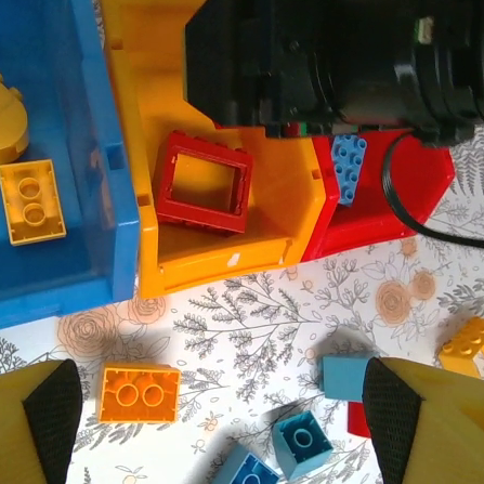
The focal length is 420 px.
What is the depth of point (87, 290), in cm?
22.9
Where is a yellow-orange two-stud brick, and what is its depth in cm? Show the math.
Location: (31, 200)
Edges: (24, 163), (39, 241)
Size in the image = √((39 − 24)² + (241 − 163)²) = 79 px
True size ≈ 5.0 cm
Distance from the camera = focal length × true size / size in the image = 420 × 5.0 / 79 = 26.6 cm
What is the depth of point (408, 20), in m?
0.128
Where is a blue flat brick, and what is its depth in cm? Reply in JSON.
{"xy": [347, 167], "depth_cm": 35.2}
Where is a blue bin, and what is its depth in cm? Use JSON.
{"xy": [107, 127], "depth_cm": 19.0}
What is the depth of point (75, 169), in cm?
27.0
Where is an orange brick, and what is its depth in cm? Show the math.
Location: (140, 392)
Edges: (100, 392), (179, 395)
Size in the image = √((179 − 100)² + (395 − 392)²) = 79 px
True size ≈ 4.8 cm
Distance from the camera = focal length × true size / size in the image = 420 × 4.8 / 79 = 25.5 cm
